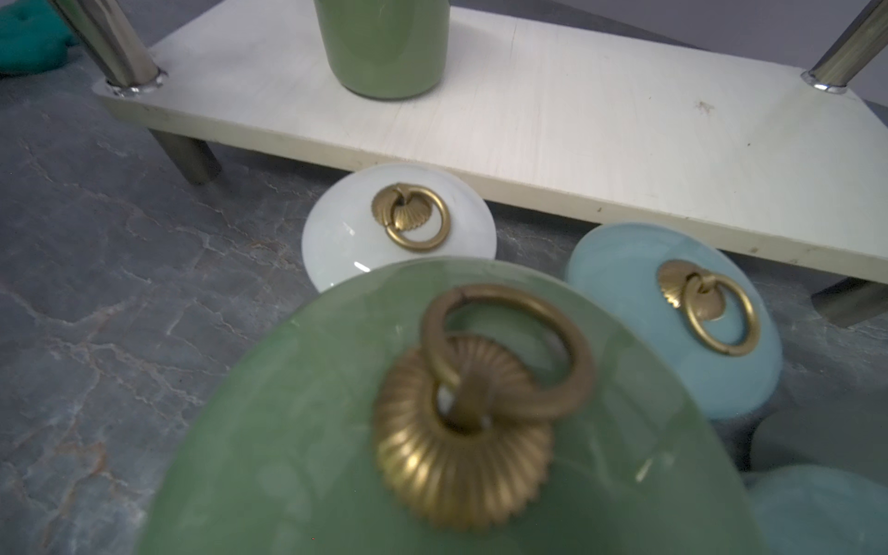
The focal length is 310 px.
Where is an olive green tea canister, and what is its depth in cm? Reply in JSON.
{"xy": [384, 37], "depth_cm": 16.1}
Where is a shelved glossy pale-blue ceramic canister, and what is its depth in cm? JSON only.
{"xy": [664, 282], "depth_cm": 10.6}
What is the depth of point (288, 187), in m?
0.234
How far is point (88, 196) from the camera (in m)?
0.217
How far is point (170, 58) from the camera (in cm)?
19.5
